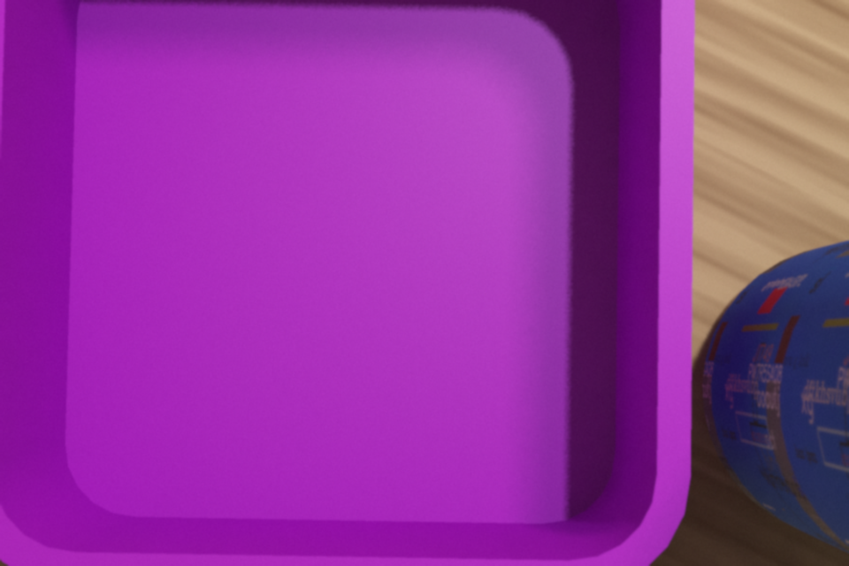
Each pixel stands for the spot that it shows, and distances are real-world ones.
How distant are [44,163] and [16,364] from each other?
4.7cm

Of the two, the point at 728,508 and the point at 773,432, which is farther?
the point at 728,508

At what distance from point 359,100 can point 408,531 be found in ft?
0.330

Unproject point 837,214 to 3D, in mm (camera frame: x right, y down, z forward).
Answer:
(98, -16, 347)

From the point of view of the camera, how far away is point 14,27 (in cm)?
29.2

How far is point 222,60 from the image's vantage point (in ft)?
1.132

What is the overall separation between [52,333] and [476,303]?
0.096 m

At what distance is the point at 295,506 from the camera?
34.0 centimetres

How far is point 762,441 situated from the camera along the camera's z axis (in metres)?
0.285

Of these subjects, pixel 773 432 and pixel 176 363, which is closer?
pixel 773 432

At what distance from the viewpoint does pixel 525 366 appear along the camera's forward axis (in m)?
0.342

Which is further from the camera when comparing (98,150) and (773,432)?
(98,150)

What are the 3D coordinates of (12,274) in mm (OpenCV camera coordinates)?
(-83, -2, 294)

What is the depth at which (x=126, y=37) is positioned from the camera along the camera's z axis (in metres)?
0.345

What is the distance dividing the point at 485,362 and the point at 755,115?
0.087 meters

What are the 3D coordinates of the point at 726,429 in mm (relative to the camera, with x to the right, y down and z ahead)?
(65, 32, 317)

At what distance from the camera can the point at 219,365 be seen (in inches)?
13.45

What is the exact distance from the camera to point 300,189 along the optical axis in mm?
344

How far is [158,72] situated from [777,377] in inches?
6.39

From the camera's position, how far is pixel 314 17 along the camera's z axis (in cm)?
34.5

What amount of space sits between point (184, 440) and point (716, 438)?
4.81 inches
